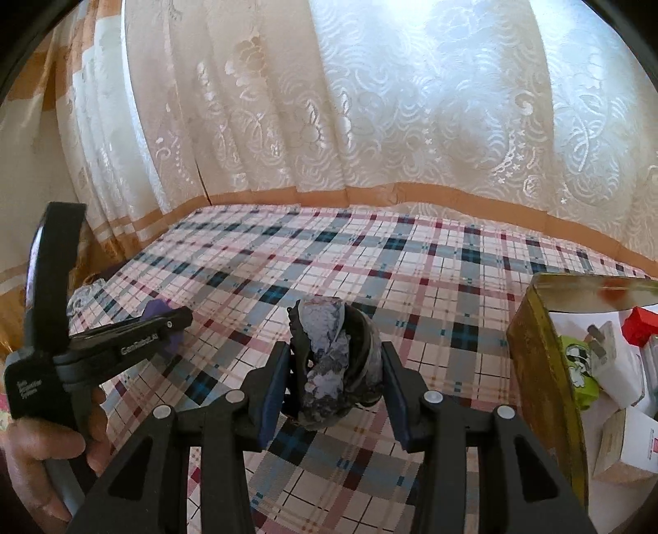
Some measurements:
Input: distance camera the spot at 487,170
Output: Somewhere near 24.1 centimeters.
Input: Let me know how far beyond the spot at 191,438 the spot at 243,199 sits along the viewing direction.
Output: About 37.3 centimeters.
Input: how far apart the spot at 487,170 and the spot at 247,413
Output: Roughly 32.8 centimeters.
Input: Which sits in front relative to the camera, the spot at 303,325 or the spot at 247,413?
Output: the spot at 247,413
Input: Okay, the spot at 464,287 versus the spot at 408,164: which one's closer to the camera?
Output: Pretty sure it's the spot at 464,287.
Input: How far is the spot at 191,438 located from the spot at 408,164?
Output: Best guess: 35.3 centimeters.
